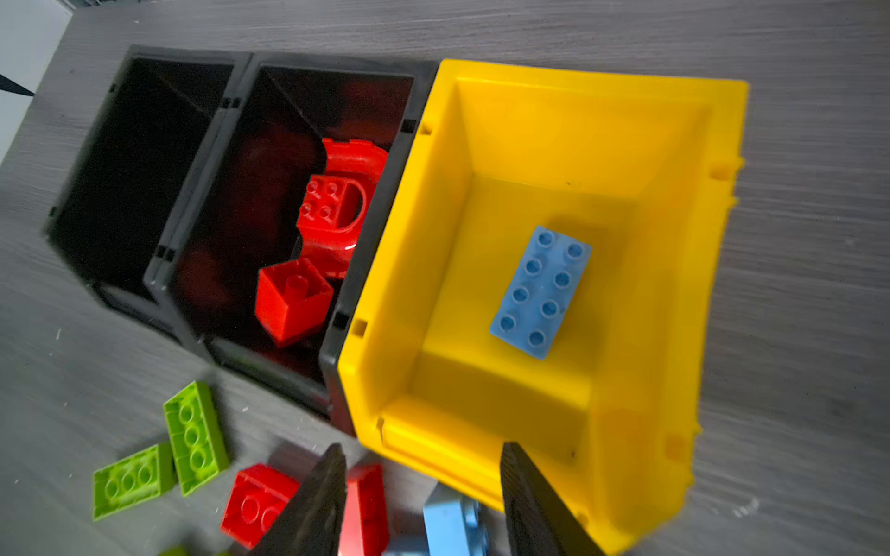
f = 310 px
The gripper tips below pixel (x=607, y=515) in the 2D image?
no

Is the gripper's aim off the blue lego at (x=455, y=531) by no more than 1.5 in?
no

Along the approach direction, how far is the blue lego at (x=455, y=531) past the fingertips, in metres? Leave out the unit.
0.018

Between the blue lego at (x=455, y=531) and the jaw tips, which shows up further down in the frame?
the blue lego at (x=455, y=531)

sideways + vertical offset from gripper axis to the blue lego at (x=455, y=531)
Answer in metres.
right by 0.015, down by 0.075

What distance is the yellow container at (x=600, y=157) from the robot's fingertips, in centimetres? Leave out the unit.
15.4

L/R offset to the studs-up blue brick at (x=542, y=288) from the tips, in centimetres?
right by 6.4

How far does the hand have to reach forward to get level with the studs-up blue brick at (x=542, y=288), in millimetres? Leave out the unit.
85

